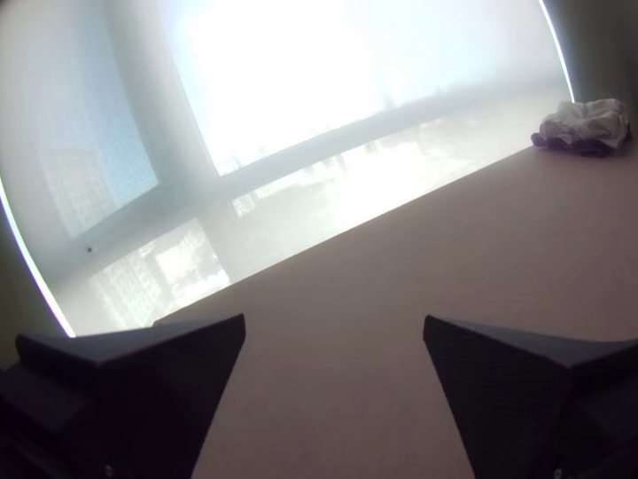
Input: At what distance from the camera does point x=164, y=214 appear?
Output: About 62.8cm.
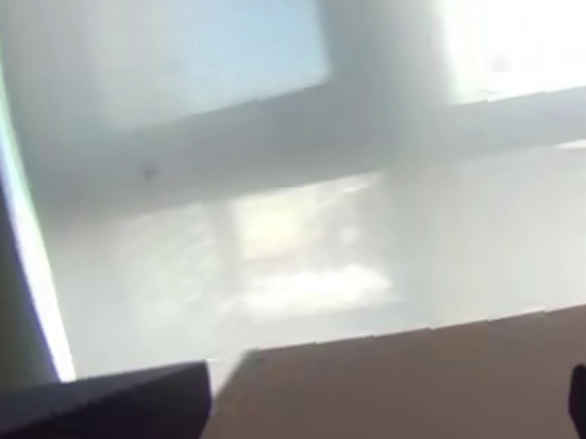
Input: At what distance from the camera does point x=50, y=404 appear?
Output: About 7.1cm.
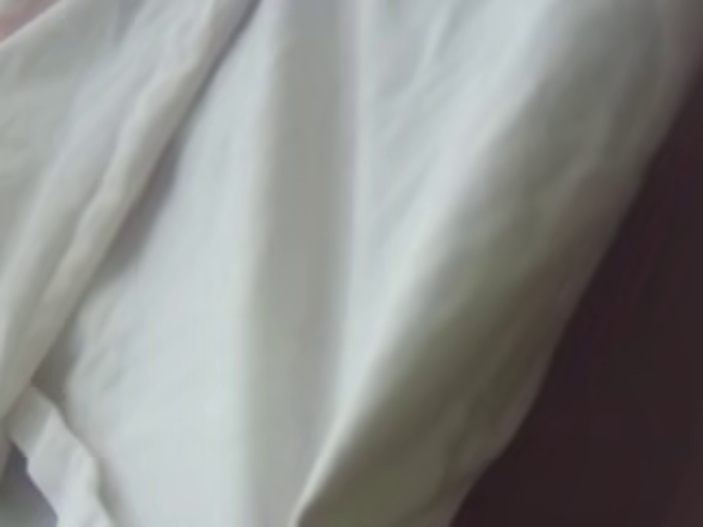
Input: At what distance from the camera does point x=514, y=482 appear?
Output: About 17.8cm.
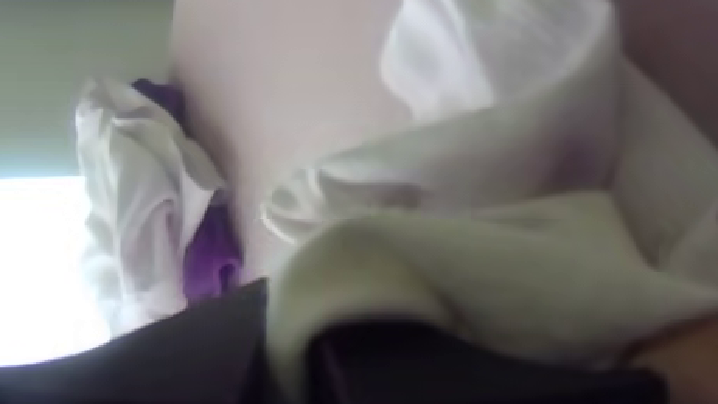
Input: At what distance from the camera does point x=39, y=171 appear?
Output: About 81.2cm.
